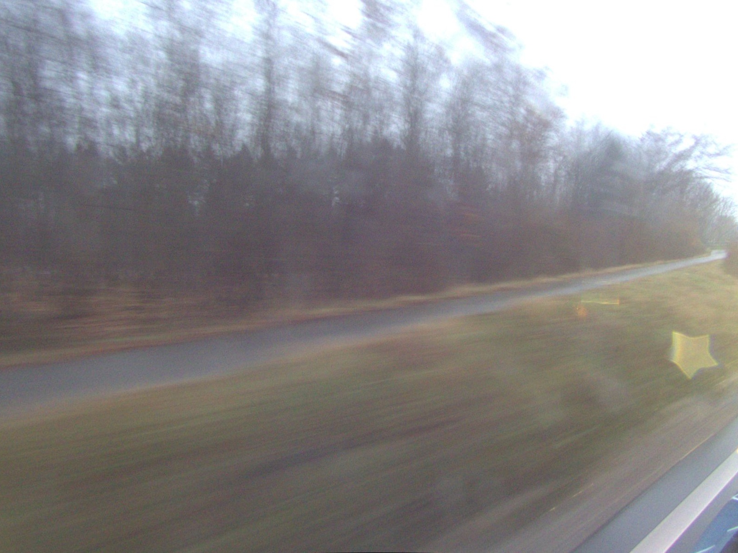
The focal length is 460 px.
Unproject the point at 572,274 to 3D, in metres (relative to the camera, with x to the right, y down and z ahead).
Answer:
(7.54, -0.06, 16.84)

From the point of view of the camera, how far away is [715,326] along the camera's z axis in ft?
35.7

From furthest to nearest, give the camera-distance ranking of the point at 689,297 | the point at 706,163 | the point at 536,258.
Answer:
the point at 706,163 → the point at 536,258 → the point at 689,297

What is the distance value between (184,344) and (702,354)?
887 centimetres

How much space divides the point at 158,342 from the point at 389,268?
6.08m

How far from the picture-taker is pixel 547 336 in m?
7.01

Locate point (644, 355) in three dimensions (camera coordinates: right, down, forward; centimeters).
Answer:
(450, 124, 738)

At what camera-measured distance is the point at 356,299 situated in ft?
29.0

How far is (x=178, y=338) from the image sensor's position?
5883mm

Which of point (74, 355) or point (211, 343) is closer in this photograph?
point (74, 355)

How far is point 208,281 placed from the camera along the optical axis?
919 cm

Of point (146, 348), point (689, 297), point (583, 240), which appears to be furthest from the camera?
point (583, 240)

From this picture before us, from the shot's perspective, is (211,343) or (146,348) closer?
(146,348)

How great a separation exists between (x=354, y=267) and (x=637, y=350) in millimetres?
5366

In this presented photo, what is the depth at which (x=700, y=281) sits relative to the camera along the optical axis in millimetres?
17188

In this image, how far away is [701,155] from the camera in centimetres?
3306

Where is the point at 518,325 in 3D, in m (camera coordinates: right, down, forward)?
(2.30, 0.72, 6.98)

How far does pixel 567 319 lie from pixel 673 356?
1.71 meters

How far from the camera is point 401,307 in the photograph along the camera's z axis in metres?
9.42

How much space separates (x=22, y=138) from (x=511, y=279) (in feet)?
44.1

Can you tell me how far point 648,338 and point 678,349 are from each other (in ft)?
1.58

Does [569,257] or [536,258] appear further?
[569,257]

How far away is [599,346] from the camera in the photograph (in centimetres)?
760
